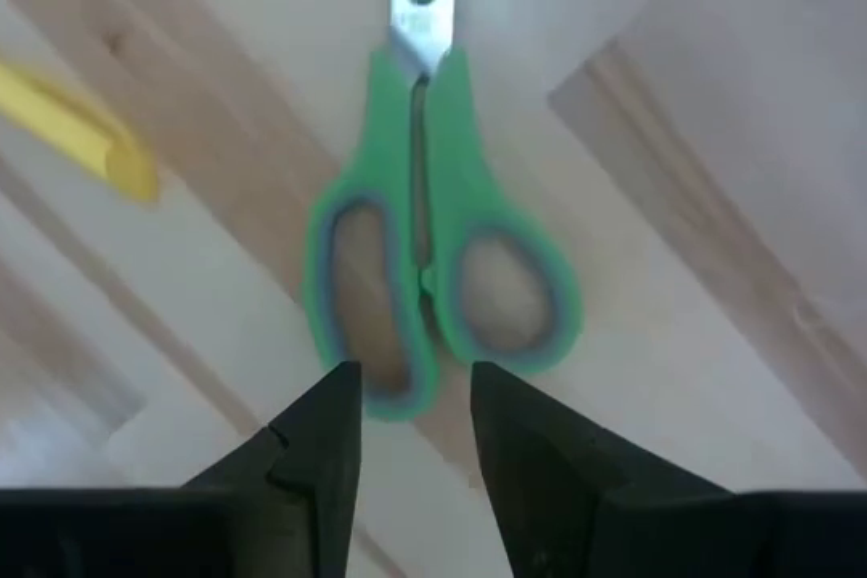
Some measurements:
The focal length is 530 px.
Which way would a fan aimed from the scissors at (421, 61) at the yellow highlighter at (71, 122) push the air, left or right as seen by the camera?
left

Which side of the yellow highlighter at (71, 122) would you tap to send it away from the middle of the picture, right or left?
right

